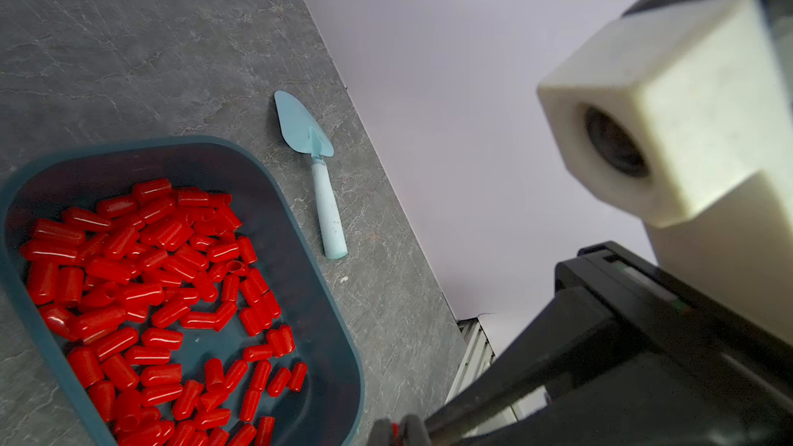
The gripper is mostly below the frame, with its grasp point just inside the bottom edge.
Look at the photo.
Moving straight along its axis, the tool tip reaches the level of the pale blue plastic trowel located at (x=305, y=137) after 321 millimetres.
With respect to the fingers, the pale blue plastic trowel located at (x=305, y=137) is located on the left.
